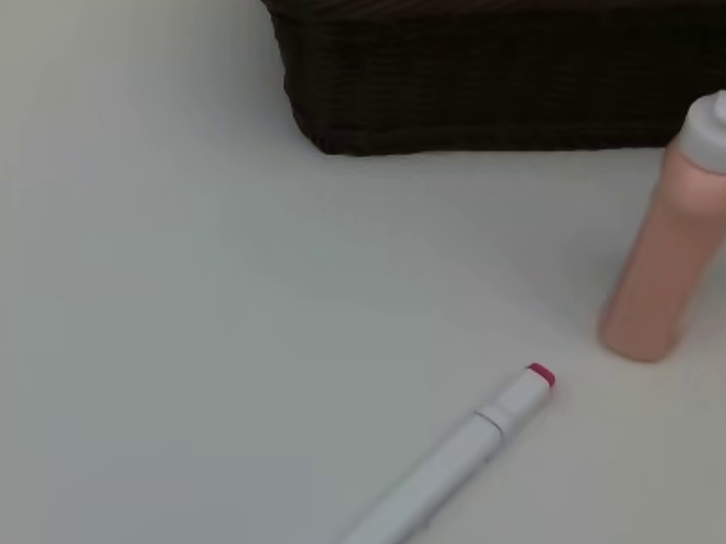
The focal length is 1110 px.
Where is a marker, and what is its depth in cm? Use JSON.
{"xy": [409, 506], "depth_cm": 41.9}
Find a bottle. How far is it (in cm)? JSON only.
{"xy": [684, 238], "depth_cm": 41.7}
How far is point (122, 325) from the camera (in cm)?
48.3
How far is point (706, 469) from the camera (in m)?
0.44
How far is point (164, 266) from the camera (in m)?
0.50
